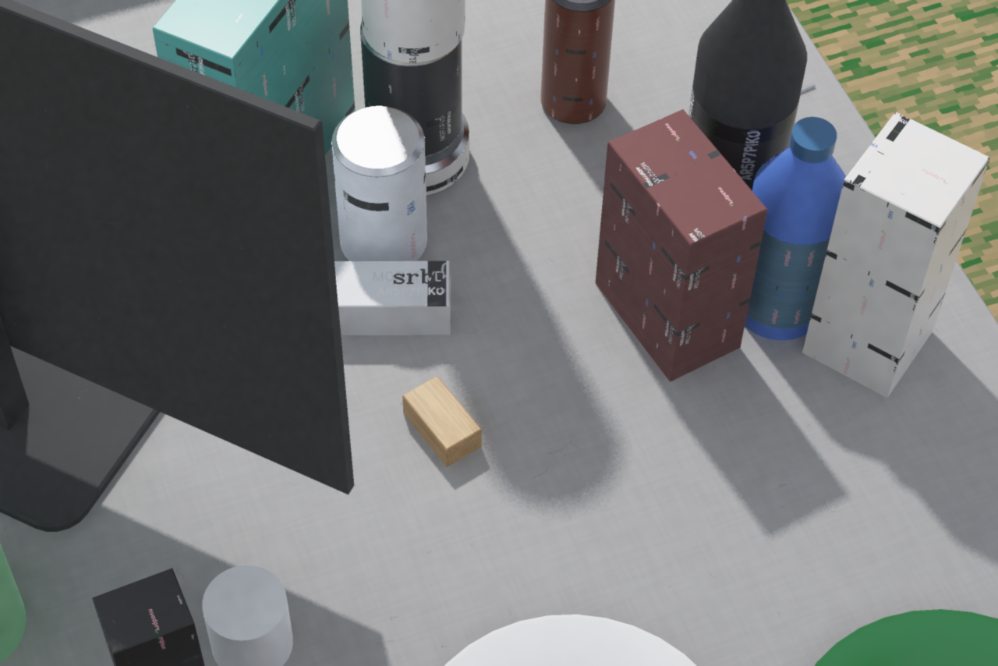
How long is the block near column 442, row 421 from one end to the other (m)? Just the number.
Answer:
0.06
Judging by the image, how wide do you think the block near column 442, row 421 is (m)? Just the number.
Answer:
0.03
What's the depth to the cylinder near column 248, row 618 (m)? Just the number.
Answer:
1.25
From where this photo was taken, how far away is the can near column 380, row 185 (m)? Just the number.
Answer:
1.40
